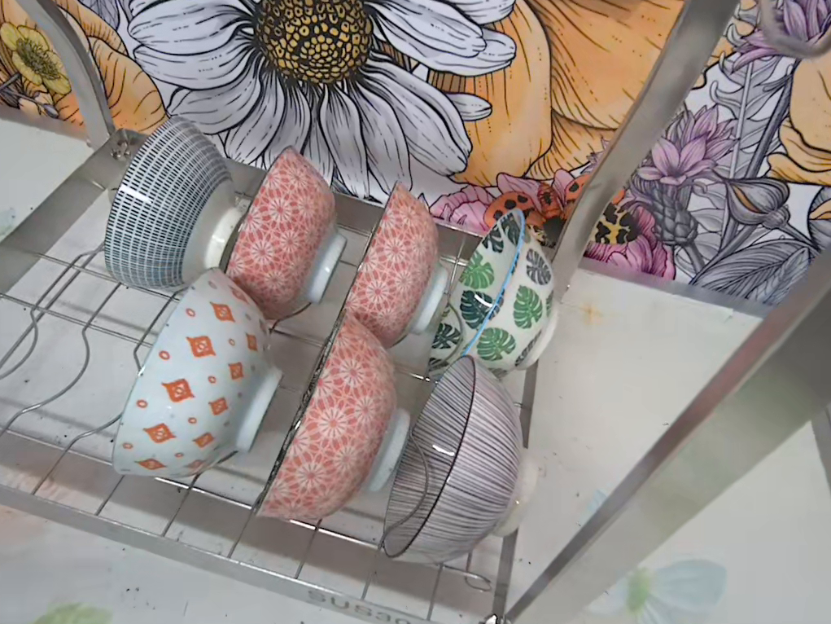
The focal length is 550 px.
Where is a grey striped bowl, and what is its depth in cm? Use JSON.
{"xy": [161, 206], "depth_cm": 33.8}
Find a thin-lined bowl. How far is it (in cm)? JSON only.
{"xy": [457, 460], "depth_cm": 25.1}
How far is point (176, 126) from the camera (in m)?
0.35
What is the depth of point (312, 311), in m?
0.44
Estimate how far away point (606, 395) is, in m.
0.46
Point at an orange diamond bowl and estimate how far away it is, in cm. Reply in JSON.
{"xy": [196, 375], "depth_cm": 26.3}
